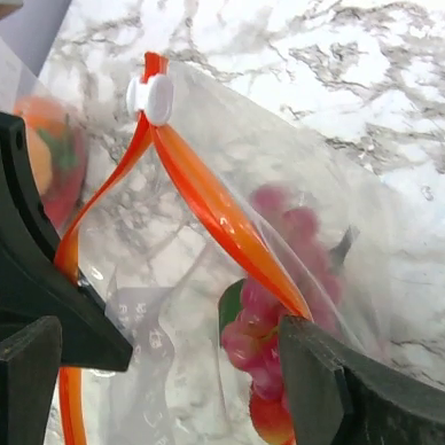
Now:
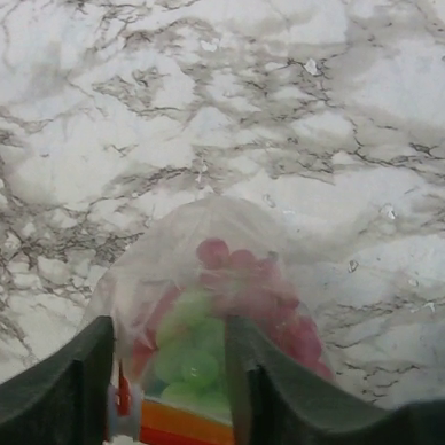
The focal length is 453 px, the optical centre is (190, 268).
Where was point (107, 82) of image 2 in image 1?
[304, 49]
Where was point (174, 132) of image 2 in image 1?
[353, 107]
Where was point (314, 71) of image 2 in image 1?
out of view
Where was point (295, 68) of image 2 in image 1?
out of view
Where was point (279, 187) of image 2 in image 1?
[443, 182]
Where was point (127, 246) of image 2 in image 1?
hidden
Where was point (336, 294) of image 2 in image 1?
out of view
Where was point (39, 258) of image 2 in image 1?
hidden
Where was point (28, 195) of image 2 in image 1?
[197, 135]
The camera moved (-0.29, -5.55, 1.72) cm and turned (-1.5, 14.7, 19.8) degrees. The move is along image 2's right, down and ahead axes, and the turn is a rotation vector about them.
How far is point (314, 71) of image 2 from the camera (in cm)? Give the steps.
Same point in image 1: out of view, so can't triangulate
Depth by eye ≈ 33.4 cm
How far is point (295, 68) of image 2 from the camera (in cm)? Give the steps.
Same point in image 1: out of view, so can't triangulate
Depth by eye ≈ 34.0 cm
